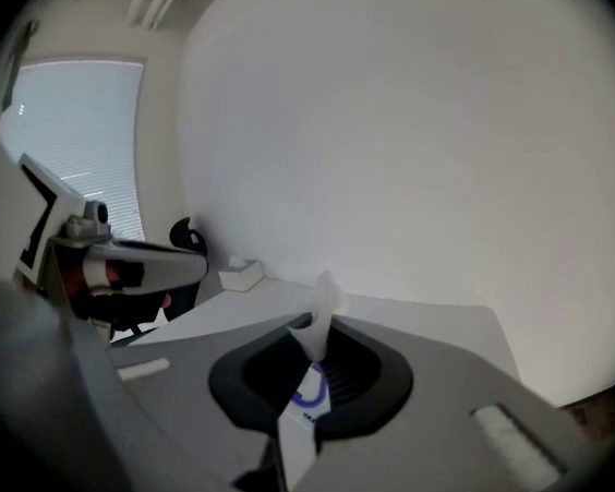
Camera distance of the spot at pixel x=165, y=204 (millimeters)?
898 millimeters
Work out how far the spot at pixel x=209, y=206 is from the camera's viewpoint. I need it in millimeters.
721 millimeters
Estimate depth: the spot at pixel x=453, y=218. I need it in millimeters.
253 millimeters
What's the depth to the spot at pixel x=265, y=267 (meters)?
0.612 meters
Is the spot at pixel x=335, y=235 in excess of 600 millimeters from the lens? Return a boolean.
False
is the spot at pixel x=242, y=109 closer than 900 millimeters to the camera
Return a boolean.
True
